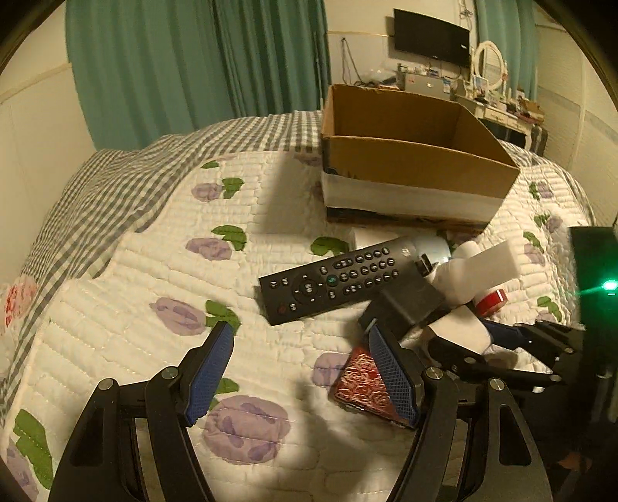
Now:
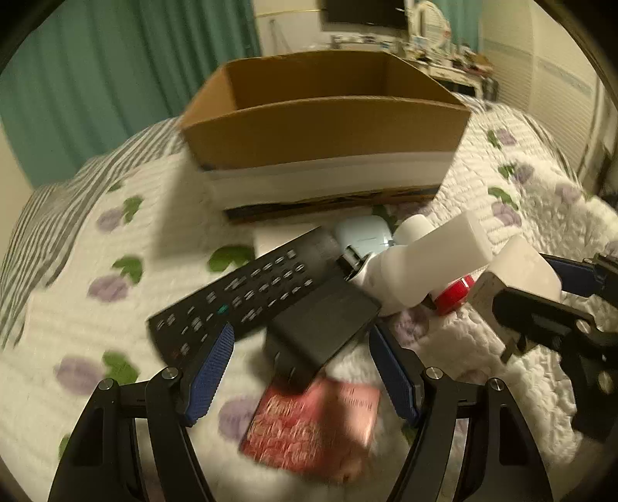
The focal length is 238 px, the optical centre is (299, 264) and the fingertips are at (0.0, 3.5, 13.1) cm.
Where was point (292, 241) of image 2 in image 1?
[386, 241]
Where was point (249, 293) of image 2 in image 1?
[353, 272]
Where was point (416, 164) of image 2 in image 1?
[475, 204]
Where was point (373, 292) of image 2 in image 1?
[440, 288]
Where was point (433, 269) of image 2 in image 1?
[485, 278]
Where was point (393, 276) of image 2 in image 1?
[457, 278]
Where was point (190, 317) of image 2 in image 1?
[303, 282]
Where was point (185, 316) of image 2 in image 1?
[299, 280]
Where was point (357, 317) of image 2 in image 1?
[431, 301]
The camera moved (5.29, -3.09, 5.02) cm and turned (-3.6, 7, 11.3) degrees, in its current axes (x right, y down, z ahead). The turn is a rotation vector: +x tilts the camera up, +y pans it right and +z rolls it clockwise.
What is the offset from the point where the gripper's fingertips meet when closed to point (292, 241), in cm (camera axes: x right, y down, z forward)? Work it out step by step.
Match in image 1: (386, 241)
Lens distortion: too large to triangulate
Depth ≈ 16.7 cm
Right of the camera = (x - centre x) × depth / focal length = (292 - 299) × 16.7 / 238 = -0.5 cm
Down from the camera = (y - centre y) × depth / focal length = (241 - 264) × 16.7 / 238 = -1.6 cm
From the fingertips = (right, down, depth) - fingertips = (-0.5, -1.6, 16.7) - (0.0, 3.5, 13.1) = (-0.5, -5.1, 3.6) cm
Between the fingers? no
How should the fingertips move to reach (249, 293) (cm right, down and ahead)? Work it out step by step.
Match in image 1: (353, 272)
Lens distortion: small
Corrected for the turn = (353, 272) rotated by (3.6, -7, -11.3) degrees = (322, 249)
Parallax in x = 322 - 249 = 73 px
Pixels from centre = 322 - 299 = 23 px
Depth = (focal length × move right - pixels from centre × move ahead) / parallax = (238 × 5.29 - 23 × 5.02) / 73 = (1259.02 - 115.46) / 73 = 1143.56 / 73 = 15.7 cm
Right of the camera = (x - centre x) × depth / focal length = (249 - 299) × 15.7 / 238 = -3.3 cm
Down from the camera = (y - centre y) × depth / focal length = (293 - 264) × 15.7 / 238 = 1.9 cm
From the fingertips = (right, down, depth) - fingertips = (-3.3, 1.9, 15.7) - (0.0, 3.5, 13.1) = (-3.3, -1.6, 2.6) cm
Between the fingers? no
